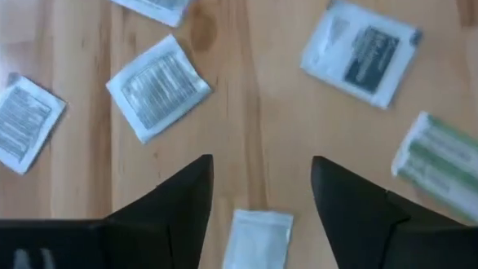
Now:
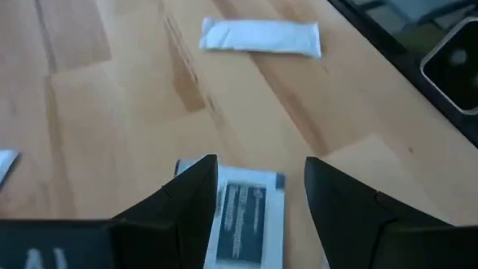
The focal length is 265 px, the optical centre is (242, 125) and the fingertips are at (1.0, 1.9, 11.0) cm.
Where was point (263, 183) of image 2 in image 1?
[398, 36]
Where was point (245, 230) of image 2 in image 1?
[371, 66]
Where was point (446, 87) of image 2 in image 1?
out of view
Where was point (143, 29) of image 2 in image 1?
out of view
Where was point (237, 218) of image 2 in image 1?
[367, 56]
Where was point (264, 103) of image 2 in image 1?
out of view
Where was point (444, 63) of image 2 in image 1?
out of view
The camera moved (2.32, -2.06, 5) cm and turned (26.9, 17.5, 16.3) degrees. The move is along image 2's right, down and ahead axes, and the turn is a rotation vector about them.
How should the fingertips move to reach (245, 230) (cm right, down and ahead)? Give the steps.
Match in image 1: (371, 66)
Lens distortion: small
Corrected for the turn = (371, 66) rotated by (-26.9, -17.5, -16.3) degrees = (278, 172)
Disparity in y = 172 - 230 = -58 px
Pixels from centre = 172 - 125 = 47 px
Depth = (focal length * move down - pixels from centre * move ahead) / disparity = (265 * (-2.06) - 47 * 5) / (-58) = (-545.9 - 235) / (-58) = -780.9 / (-58) = 13.5 cm
Right of the camera = (x - centre x) * depth / focal length = (245 - 242) * 13.5 / 265 = 0.2 cm
Down from the camera = (y - centre y) * depth / focal length = (230 - 125) * 13.5 / 265 = 5.3 cm
Offset = (right, down, depth) - fingertips = (0.2, 5.3, 13.5) - (1.0, 1.9, 11.0) = (-0.8, 3.4, 2.5) cm
Between the fingers? no
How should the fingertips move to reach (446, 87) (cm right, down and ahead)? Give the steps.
Match in image 1: out of view, so can't triangulate
Depth by eye ~ 16.4 cm
Right of the camera ~ 12.8 cm
Down from the camera ~ -2.4 cm
Offset = (right, down, depth) - fingertips = (12.8, -2.4, 16.4) - (1.0, 1.9, 11.0) = (11.8, -4.3, 5.4) cm
Between the fingers? no
